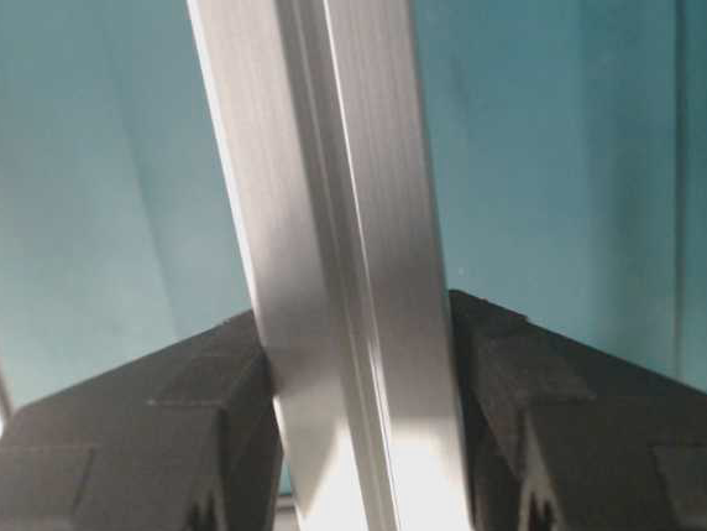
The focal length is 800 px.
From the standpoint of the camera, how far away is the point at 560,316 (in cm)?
52.9

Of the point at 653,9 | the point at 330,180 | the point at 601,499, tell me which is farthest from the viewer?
the point at 653,9

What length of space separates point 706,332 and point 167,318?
359 mm

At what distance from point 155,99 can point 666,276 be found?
0.341 m

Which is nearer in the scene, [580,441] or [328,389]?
[580,441]

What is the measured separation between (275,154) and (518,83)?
396 millimetres

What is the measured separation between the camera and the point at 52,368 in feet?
1.831

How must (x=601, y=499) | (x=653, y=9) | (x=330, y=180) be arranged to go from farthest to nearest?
(x=653, y=9) > (x=330, y=180) > (x=601, y=499)

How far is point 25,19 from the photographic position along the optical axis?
0.474m

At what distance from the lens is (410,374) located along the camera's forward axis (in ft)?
0.397

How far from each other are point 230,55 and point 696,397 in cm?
7.1

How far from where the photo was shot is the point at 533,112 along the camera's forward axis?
1.588ft

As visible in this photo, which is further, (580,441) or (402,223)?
(402,223)

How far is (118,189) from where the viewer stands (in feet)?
1.668

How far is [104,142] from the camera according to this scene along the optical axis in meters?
0.498

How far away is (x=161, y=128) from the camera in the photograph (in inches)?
19.44

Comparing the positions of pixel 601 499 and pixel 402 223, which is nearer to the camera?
pixel 601 499

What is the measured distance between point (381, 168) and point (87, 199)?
0.436 metres

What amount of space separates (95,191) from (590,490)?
47.7 centimetres

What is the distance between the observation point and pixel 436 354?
0.120 metres

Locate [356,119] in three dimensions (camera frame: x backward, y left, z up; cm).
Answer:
(-11.0, 0.0, 2.0)

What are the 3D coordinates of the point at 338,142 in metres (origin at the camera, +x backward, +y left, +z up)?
(-0.112, 0.002, 0.017)

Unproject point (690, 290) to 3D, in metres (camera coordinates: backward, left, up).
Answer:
(-0.518, -0.219, -0.016)
